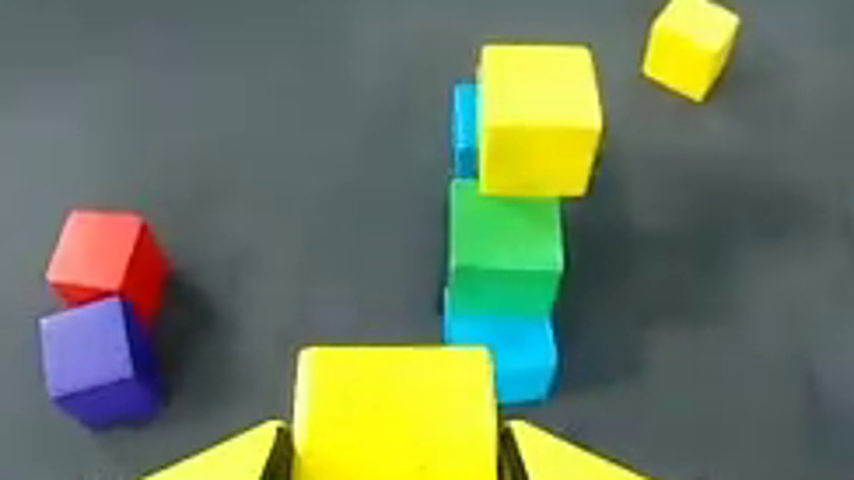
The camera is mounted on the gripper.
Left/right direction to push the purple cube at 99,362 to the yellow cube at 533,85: right.
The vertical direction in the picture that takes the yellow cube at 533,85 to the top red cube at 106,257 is down.
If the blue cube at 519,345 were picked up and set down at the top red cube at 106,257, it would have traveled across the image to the left.
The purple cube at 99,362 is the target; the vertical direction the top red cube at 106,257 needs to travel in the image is down.
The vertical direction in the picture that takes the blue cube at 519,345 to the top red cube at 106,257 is up.
